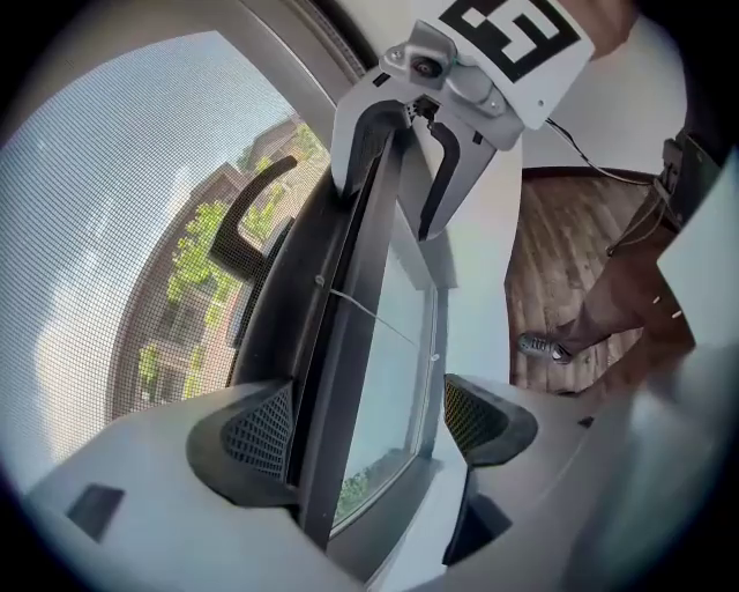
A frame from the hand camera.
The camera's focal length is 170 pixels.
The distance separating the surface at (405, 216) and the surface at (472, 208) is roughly twenty centimetres.
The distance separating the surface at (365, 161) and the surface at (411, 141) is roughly thirty-four centimetres.
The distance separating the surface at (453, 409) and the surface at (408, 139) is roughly forty-seven centimetres.
